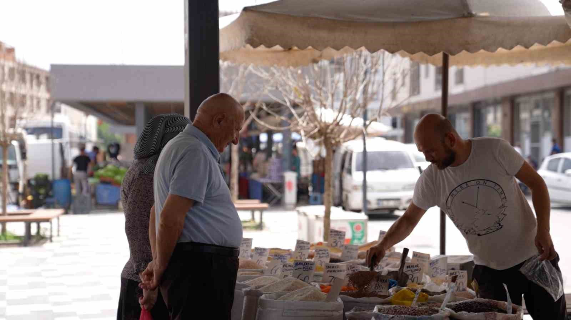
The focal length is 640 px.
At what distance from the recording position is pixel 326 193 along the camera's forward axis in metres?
9.06

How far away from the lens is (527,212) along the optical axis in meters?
3.45

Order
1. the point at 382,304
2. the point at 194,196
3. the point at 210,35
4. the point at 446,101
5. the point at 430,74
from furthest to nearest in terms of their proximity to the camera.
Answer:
1. the point at 430,74
2. the point at 446,101
3. the point at 210,35
4. the point at 382,304
5. the point at 194,196

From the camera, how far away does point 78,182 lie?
17.9m

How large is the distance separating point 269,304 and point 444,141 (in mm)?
1214

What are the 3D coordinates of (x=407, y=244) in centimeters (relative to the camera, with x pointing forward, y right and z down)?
(1210, 232, 160)

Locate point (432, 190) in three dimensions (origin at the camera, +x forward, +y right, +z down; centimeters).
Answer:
(355, 82, 17)

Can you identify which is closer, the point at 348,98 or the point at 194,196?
the point at 194,196

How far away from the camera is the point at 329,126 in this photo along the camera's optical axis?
958cm

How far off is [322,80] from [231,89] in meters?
6.50

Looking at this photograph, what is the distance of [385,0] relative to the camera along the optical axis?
453cm

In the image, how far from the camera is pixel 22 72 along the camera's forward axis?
16.2m

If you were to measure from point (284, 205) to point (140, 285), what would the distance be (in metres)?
16.2

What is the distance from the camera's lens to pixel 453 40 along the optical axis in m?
4.59

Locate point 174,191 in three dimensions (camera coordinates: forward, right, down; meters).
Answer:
(2.55, -0.44, 0.13)

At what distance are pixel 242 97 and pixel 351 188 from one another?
165 inches

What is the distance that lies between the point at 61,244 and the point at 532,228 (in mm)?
10633

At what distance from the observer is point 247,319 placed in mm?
3064

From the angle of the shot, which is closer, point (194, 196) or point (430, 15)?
point (194, 196)

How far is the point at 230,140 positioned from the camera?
9.12 feet

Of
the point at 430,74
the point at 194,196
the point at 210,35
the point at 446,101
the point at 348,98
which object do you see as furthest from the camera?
the point at 430,74

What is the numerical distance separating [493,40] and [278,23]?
1.54m
